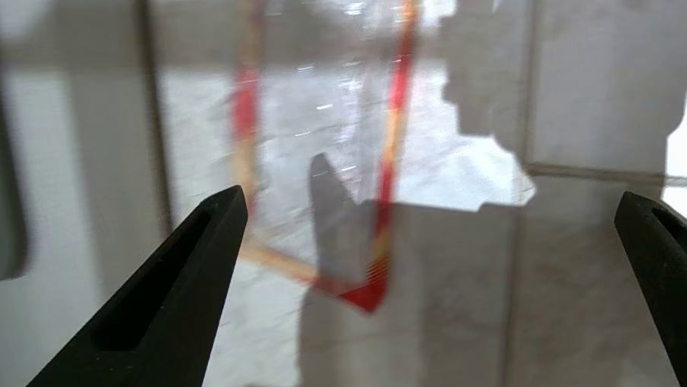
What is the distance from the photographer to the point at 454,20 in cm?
13.8

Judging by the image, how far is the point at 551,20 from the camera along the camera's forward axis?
12.6 centimetres

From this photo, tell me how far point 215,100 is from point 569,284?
132mm

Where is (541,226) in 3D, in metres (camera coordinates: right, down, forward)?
(0.055, 0.009, 0.134)

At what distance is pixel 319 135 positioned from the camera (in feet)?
0.539

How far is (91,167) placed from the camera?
182 millimetres

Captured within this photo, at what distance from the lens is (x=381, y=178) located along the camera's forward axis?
156mm

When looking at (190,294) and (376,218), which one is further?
(376,218)

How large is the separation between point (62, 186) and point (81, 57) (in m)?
0.045

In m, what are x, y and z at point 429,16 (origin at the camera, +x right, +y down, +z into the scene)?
(0.025, -0.050, 0.141)

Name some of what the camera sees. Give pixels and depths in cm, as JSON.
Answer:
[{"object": "wrapper", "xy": [318, 121], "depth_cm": 16.4}]

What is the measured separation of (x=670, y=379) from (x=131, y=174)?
189 mm

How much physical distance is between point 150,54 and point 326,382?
13.6 centimetres

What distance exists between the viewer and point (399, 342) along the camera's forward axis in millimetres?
162

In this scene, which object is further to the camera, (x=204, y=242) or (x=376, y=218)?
(x=376, y=218)

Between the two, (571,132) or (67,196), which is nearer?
(571,132)

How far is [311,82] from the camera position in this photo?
163mm

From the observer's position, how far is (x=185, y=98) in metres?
0.188
